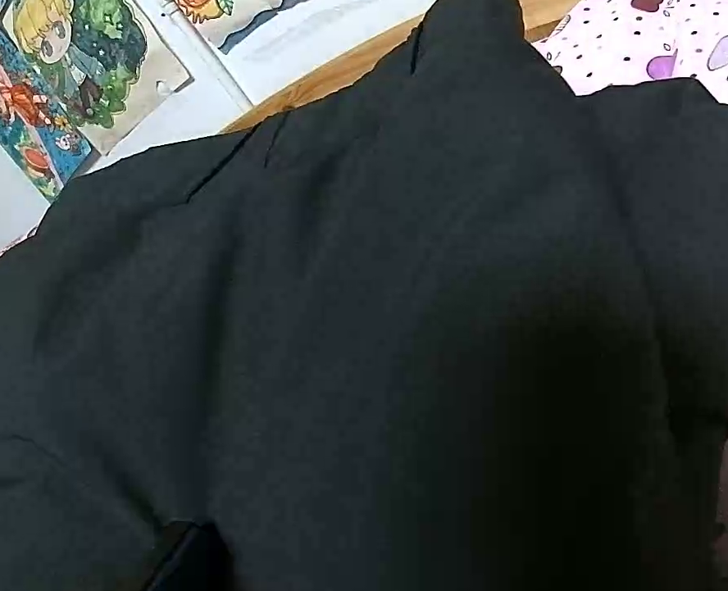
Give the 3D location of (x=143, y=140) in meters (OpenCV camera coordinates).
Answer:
(-0.349, -0.254, 0.722)

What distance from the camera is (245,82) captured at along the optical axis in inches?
24.29

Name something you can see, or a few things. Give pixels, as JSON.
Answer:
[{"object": "garment", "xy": [378, 361]}]

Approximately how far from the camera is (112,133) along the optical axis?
725 millimetres

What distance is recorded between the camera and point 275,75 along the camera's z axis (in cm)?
59.9

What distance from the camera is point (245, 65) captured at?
59.8 centimetres

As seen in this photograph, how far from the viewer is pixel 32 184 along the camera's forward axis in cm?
86.8

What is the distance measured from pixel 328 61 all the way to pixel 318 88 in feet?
0.110

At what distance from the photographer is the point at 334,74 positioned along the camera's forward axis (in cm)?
50.9

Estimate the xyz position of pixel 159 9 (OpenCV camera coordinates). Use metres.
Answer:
(-0.279, -0.392, 0.562)

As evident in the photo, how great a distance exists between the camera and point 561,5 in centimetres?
38.6

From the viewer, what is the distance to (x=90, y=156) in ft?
2.529

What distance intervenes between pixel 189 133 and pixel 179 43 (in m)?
0.142

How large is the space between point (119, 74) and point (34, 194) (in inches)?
16.21
